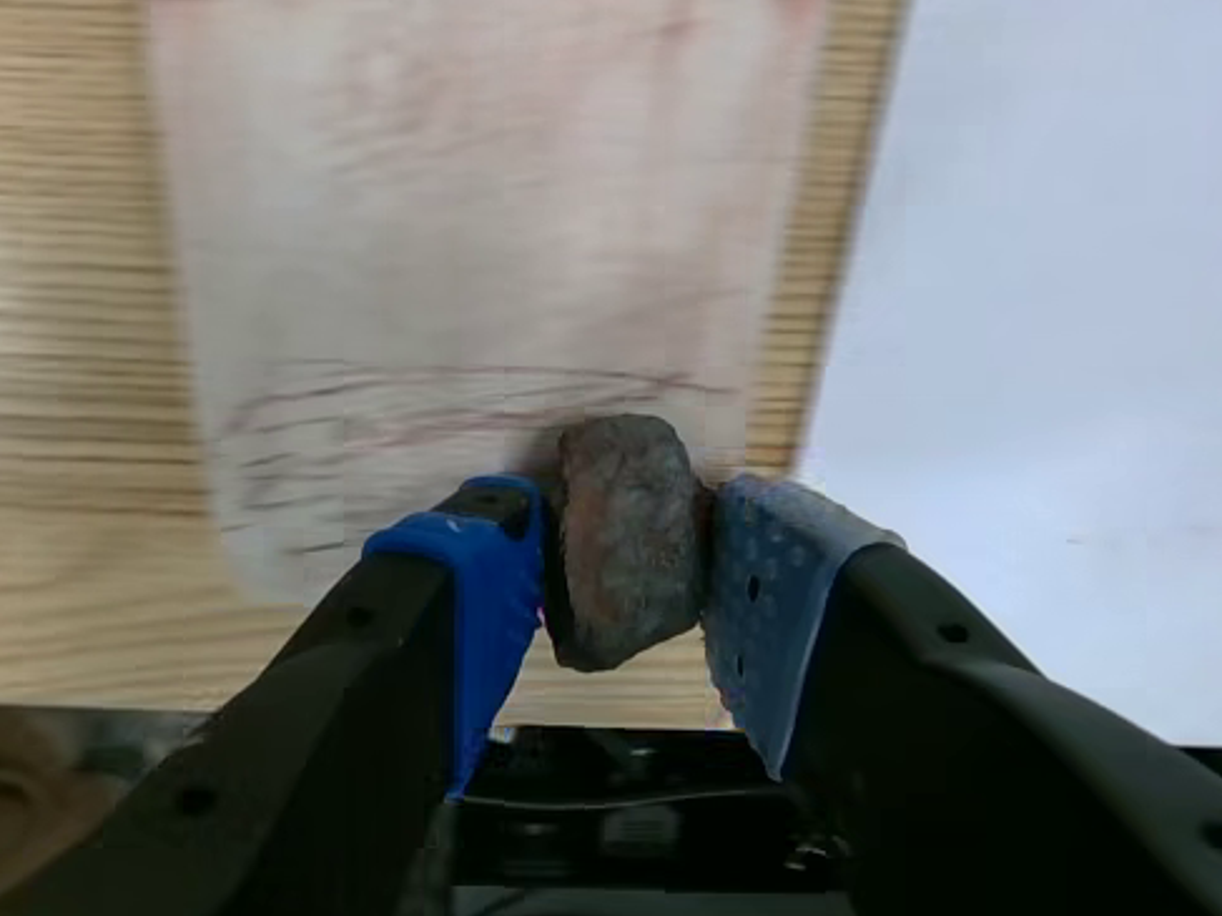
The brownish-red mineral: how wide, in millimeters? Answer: Approx. 22mm.
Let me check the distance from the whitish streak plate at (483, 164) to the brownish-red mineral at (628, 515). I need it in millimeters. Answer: Approx. 53mm.
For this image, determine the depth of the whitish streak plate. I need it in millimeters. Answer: Approx. 106mm.
